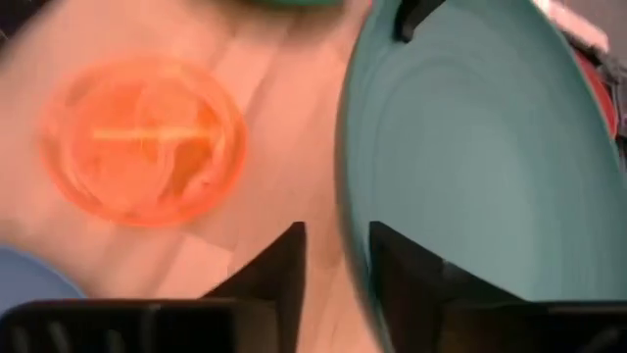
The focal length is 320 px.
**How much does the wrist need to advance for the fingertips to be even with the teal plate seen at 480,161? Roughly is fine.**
Around 8 cm forward.

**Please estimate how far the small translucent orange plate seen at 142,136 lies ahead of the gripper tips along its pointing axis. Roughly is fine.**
Roughly 18 cm ahead of the tips.

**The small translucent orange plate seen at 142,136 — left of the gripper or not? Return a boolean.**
true

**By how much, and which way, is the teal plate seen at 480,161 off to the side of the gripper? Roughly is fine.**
Roughly 8 cm to the right.

